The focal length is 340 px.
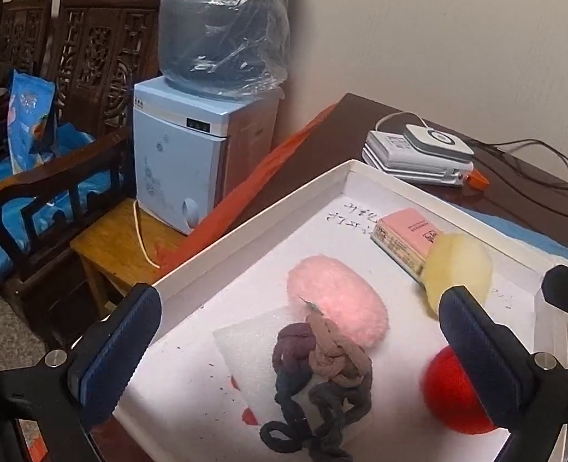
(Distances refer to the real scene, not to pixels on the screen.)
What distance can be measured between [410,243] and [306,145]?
9.02 inches

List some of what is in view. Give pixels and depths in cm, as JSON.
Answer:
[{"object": "red plush apple", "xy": [454, 392], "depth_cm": 15.4}]

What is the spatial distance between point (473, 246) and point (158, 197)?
2.324 feet

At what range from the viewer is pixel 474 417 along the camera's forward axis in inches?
5.60

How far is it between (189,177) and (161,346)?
55.3 cm

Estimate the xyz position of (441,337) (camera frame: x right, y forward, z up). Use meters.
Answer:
(0.116, 0.224, -0.082)

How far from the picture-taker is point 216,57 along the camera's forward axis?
1.879 ft

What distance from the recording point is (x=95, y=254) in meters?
0.706

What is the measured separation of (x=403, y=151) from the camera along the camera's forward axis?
0.385 m

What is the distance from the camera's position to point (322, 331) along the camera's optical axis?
0.142m

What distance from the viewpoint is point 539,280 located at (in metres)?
0.264

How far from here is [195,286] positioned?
0.200 metres

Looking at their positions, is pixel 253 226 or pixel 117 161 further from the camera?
pixel 117 161

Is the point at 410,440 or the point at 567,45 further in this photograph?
the point at 567,45

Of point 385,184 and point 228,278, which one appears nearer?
point 228,278

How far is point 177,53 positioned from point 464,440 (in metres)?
0.711

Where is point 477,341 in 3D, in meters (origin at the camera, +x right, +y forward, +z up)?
(0.054, 0.081, -0.033)

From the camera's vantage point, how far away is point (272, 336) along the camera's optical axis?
0.180 metres
